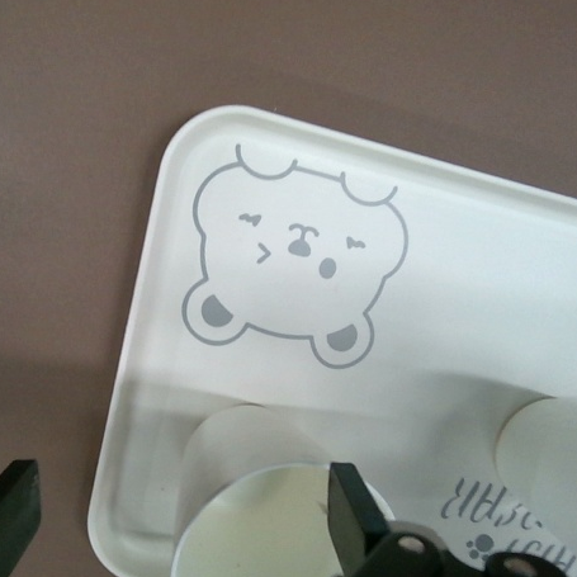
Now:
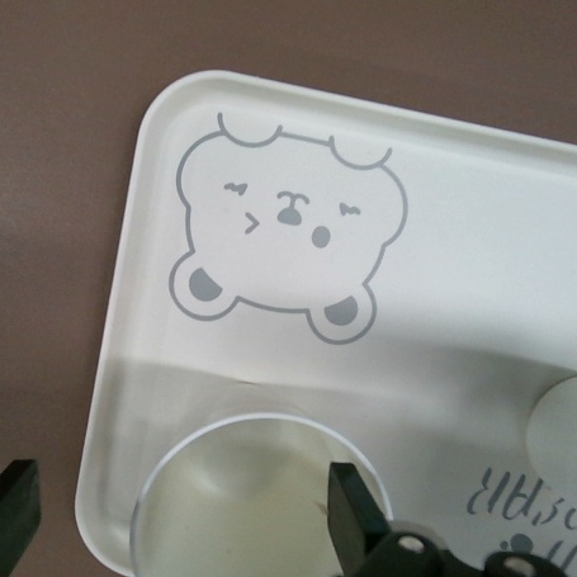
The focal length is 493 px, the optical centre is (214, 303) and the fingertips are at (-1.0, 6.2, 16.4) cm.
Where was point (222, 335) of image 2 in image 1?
[231, 359]
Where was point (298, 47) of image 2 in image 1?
[315, 82]
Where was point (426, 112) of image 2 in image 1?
[432, 157]
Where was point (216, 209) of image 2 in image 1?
[230, 239]
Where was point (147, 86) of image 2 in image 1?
[167, 112]
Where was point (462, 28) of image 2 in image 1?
[465, 74]
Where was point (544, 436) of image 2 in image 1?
[513, 451]
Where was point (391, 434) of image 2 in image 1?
[379, 450]
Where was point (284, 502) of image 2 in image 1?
[286, 516]
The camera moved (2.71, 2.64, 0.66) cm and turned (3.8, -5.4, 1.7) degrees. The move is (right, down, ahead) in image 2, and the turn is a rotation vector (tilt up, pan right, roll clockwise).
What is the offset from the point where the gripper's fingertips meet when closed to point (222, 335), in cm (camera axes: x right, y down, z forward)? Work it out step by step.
Match in image 1: (231, 359)
Lens distortion: small
With the camera's turn undone = (231, 359) rotated by (-3.8, 5.4, -1.7) degrees = (280, 392)
Shift in x = 280 - 222 = 58 px
Pixels from centre = 280 - 214 = 66 px
Depth = (focal length × move right - pixels from centre × move ahead) / shift = (493 × 2.71 - 66 × 0.66) / 58 = (1336.03 - 43.56) / 58 = 1292.47 / 58 = 22.3 cm
Right of the camera = (x - centre x) × depth / focal length = (222 - 214) × 22.3 / 493 = 0.4 cm
Down from the camera = (y - centre y) × depth / focal length = (335 - 303) × 22.3 / 493 = 1.4 cm
From the fingertips = (right, down, depth) - fingertips = (0.4, 1.4, 22.3) - (-1.0, 6.2, 16.4) = (1.4, -4.8, 5.9) cm
Between the fingers? no
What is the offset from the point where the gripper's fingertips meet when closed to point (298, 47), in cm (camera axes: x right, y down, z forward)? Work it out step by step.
Match in image 1: (315, 82)
Lens distortion: small
With the camera's turn undone = (315, 82) rotated by (-3.8, 5.4, -1.7) degrees = (355, 112)
Shift in y = 112 - 47 = 65 px
Pixels from centre = 112 - 303 = -191 px
Depth = (focal length × move down - pixels from centre × move ahead) / shift = (493 × 2.64 - (-191) × 0.66) / 65 = (1301.52 - (-126.06)) / 65 = 1427.58 / 65 = 22.0 cm
Right of the camera = (x - centre x) × depth / focal length = (298 - 214) × 22.0 / 493 = 3.7 cm
Down from the camera = (y - centre y) × depth / focal length = (47 - 303) × 22.0 / 493 = -11.4 cm
From the fingertips = (right, down, depth) - fingertips = (3.7, -11.4, 22.0) - (-1.0, 6.2, 16.4) = (4.7, -17.6, 5.6) cm
Between the fingers? no
